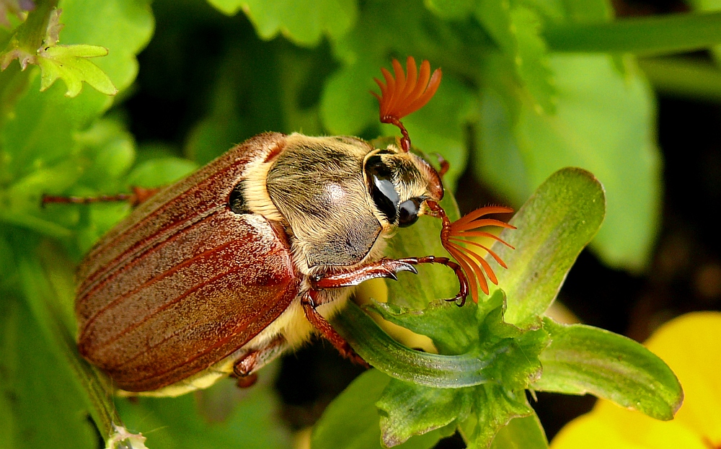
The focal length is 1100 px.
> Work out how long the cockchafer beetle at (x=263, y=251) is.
2.6 cm.
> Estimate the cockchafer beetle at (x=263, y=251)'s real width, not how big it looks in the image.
1.5 cm.
